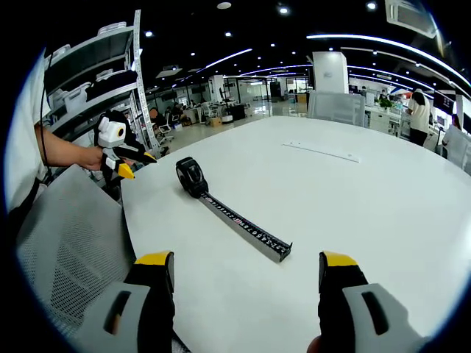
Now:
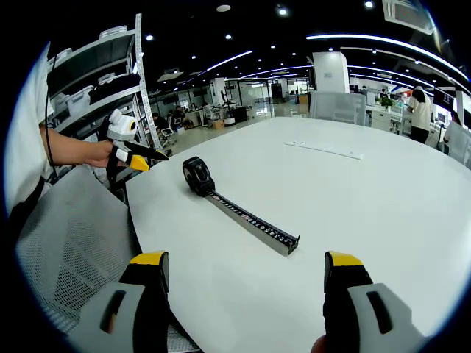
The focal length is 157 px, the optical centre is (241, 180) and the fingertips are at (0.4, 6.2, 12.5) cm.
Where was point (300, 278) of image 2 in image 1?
[292, 285]
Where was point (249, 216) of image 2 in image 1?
[242, 220]
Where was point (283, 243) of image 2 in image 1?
[275, 250]
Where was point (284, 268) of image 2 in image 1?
[277, 274]
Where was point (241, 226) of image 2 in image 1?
[233, 230]
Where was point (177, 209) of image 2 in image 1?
[171, 210]
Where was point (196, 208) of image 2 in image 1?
[188, 210]
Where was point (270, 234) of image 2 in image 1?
[262, 240]
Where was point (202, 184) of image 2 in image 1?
[195, 185]
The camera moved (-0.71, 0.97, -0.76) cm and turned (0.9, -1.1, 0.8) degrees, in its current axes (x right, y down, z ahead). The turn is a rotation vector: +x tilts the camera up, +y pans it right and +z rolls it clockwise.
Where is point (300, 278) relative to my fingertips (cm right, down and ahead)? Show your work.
Same point in image 1: (292, 285)
Lens distortion: too large to triangulate
Depth: about 16.4 cm
Right of the camera: about 7.6 cm
Down from the camera: about 12.7 cm
From the fingertips = (right, down, depth) - fingertips = (7.6, 12.7, 16.4) - (0.4, 6.2, 12.5) = (7.2, 6.5, 3.9) cm
Between the fingers? no
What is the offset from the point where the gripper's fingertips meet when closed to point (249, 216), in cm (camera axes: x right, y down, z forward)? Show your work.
Same point in image 1: (242, 220)
Lens distortion: small
With the camera's turn undone = (242, 220) rotated by (-0.9, 1.1, -0.8) degrees = (246, 223)
Disparity in y = 223 - 216 = 7 px, too small to triangulate
Depth: about 26.6 cm
Right of the camera = (x - centre x) * depth / focal length = (249 - 241) * 26.6 / 157 = 1.4 cm
Down from the camera = (y - centre y) * depth / focal length = (216 - 180) * 26.6 / 157 = 6.1 cm
From the fingertips = (right, down, depth) - fingertips = (1.4, 6.1, 26.6) - (0.4, 6.2, 12.5) = (1.0, -0.1, 14.1) cm
Between the fingers? no
